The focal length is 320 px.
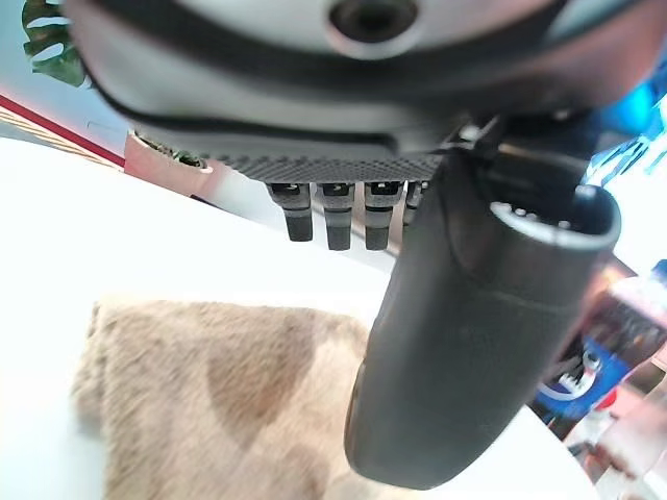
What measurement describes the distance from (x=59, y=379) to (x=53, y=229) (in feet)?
0.271

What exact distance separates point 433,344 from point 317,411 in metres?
0.123

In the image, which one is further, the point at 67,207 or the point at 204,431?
the point at 67,207

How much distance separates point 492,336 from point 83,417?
0.519 feet

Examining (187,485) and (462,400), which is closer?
(462,400)

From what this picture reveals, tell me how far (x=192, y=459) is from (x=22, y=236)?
0.456 ft

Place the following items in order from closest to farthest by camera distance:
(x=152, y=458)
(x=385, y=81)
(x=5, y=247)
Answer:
(x=385, y=81) → (x=152, y=458) → (x=5, y=247)

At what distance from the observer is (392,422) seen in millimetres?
73

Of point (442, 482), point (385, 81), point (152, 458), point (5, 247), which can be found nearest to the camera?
point (385, 81)

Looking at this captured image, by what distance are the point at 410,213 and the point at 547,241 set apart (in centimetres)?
9.7

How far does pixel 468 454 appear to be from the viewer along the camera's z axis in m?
0.072

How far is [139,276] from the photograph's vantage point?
189 millimetres

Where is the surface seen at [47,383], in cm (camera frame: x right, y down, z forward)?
(-12.8, 5.1, 13.3)

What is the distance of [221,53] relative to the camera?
0.141ft

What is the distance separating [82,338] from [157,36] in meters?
0.166

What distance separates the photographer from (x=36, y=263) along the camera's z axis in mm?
157

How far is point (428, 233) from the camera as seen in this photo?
2.37 inches

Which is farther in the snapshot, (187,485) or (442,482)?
(187,485)

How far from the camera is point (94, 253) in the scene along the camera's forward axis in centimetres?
17.9

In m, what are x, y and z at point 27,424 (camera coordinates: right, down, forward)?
(-0.124, 0.062, 0.120)

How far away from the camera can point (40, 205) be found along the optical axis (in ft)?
0.549

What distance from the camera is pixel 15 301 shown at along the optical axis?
14.3cm

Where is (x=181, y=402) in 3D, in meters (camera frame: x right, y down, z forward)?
(-0.072, 0.060, 0.136)
